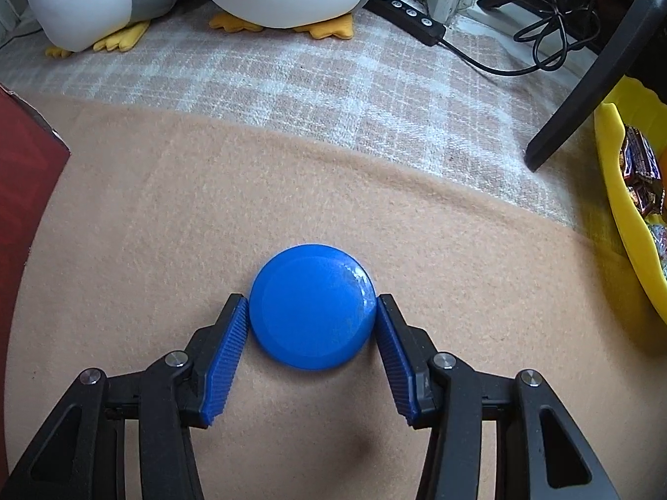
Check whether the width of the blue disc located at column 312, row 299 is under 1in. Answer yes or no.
no
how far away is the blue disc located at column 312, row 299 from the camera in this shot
It's 11.0cm away.
